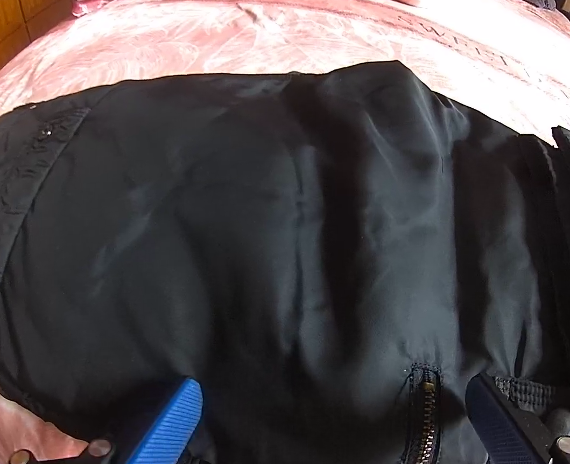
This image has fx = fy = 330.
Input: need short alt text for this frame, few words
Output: Black zippered garment on pink patterned fabric
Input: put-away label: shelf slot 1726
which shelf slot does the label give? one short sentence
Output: The label gives shelf slot 1726.
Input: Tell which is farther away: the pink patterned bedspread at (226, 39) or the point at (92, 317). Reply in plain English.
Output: It's the pink patterned bedspread at (226, 39).
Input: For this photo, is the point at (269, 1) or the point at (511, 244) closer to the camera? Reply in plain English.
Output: Closer: the point at (511, 244)
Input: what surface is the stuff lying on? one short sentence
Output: It's lying on a pink and white patterned cloth.
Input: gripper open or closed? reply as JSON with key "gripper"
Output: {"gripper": "open"}
